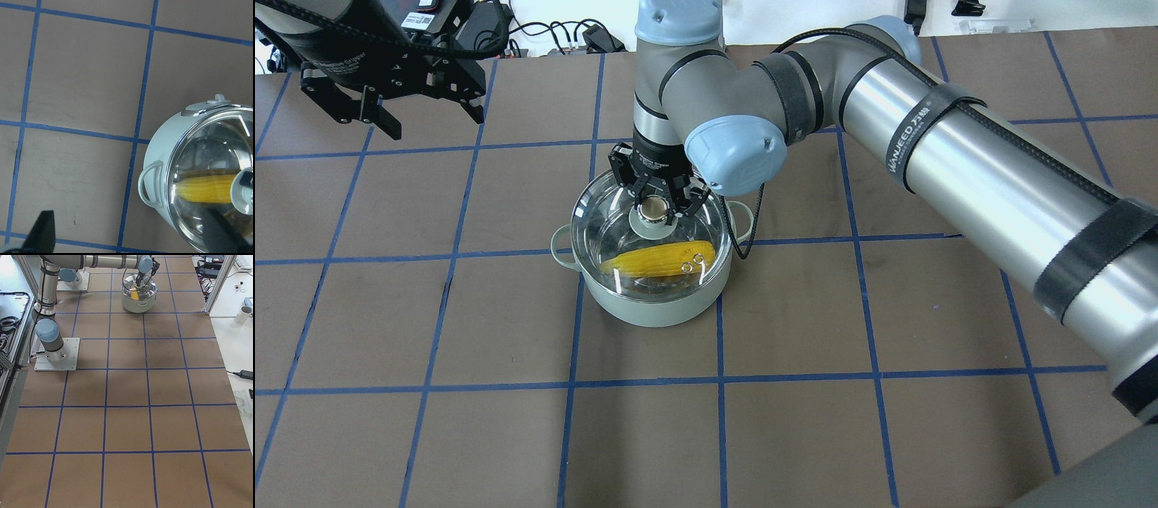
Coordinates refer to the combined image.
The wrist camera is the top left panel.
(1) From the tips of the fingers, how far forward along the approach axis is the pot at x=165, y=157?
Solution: approximately 213 millimeters
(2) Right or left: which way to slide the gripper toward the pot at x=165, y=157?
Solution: right
